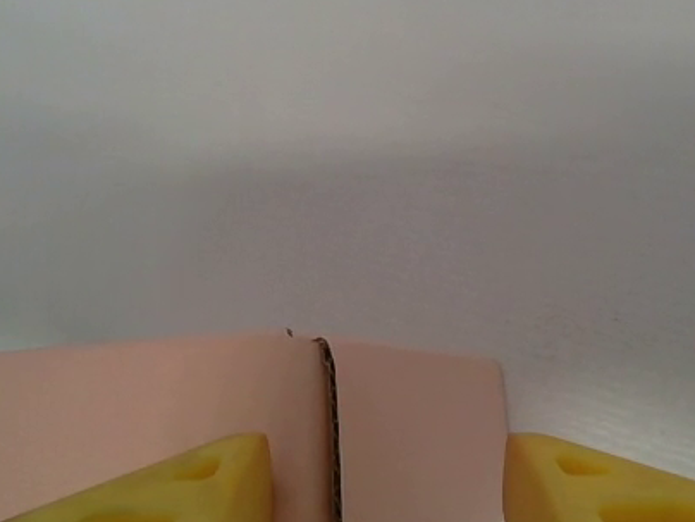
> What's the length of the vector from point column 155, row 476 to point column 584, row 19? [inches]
6.7 inches or so.
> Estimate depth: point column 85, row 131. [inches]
Around 10.8 inches.
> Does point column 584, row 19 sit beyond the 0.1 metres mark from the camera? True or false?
True.
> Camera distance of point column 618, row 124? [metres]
About 0.179 metres.
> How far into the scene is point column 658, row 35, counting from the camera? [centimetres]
Roughly 17.8 centimetres from the viewpoint.
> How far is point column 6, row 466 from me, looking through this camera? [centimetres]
The depth is 12.6 centimetres.
